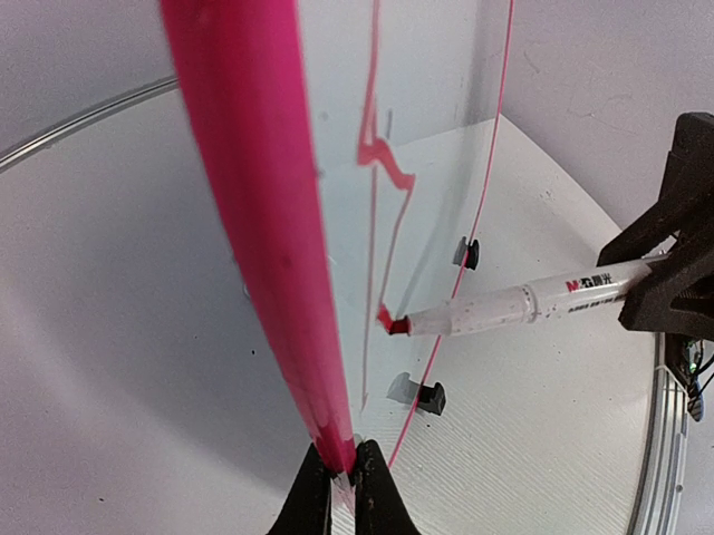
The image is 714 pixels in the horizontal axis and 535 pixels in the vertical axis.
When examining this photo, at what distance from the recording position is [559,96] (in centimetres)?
56.4

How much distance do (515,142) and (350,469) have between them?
63.8 cm

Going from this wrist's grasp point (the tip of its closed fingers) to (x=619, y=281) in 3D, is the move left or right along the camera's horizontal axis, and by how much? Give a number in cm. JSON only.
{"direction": "right", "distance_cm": 6.7}

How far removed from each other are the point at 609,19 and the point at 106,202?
0.741m

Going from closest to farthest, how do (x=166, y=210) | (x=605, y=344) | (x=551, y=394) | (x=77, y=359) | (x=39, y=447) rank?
(x=39, y=447), (x=77, y=359), (x=166, y=210), (x=551, y=394), (x=605, y=344)

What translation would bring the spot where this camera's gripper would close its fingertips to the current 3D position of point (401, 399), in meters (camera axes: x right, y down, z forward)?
(0.040, 0.052, 0.176)

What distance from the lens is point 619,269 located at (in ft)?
0.259

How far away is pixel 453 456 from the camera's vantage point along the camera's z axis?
10.24 inches

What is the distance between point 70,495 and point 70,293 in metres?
0.140

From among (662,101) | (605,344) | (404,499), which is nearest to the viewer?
(404,499)

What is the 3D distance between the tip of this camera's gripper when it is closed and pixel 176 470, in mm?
166

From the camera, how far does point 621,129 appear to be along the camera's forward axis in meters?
0.520

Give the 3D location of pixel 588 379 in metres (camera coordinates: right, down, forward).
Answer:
(0.271, 0.134, 0.355)

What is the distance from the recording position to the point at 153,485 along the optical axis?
18.3 cm

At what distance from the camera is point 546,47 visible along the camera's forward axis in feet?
1.736

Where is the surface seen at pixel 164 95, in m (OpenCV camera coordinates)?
(-0.204, -0.184, 0.363)

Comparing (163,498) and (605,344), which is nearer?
(163,498)

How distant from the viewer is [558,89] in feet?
1.830

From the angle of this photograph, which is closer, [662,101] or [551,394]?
[551,394]

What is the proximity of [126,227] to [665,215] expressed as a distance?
1.068ft

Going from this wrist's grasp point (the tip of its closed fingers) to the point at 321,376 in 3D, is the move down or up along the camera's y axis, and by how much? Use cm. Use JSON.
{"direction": "up", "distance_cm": 3.4}

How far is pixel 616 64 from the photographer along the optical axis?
46.7 cm

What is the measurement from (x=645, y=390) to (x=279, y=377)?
0.480m

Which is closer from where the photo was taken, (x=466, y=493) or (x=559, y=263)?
(x=466, y=493)

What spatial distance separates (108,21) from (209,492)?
1.364ft

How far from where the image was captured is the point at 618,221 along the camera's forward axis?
1.998 ft

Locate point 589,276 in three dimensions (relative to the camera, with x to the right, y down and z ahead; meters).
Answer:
(0.058, 0.004, 0.079)
